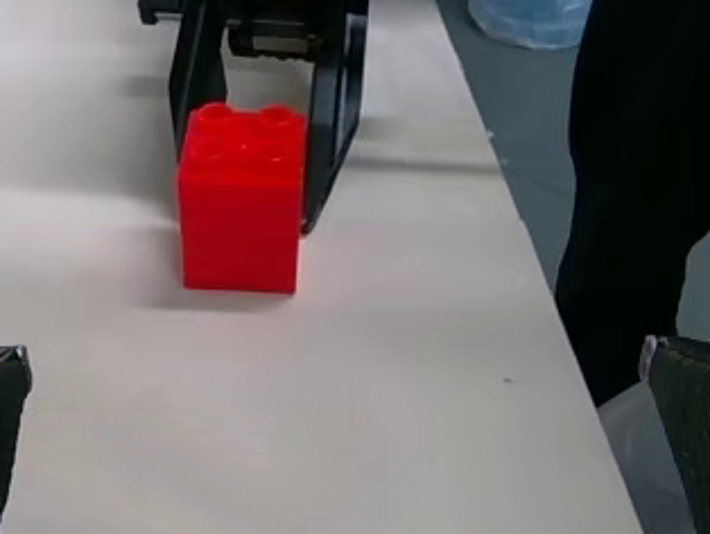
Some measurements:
[request] The red cube seen at (240, 195) or the surface at (301, 478): which one is nearer the camera?
[reply] the surface at (301, 478)
[request] The surface at (591, 501) or the surface at (12, 433): which one is nearer the camera?
[reply] the surface at (12, 433)
[request] The surface at (340, 21) or the surface at (39, 270): which one is nearer the camera?
[reply] the surface at (39, 270)
[request] The surface at (326, 460) or the surface at (349, 150): which one is nearer the camera?
[reply] the surface at (326, 460)
[request] Compute the norm of the vector from the red cube seen at (240, 195) to the surface at (301, 478). Use centimeters.
[reply] 6.9 centimeters
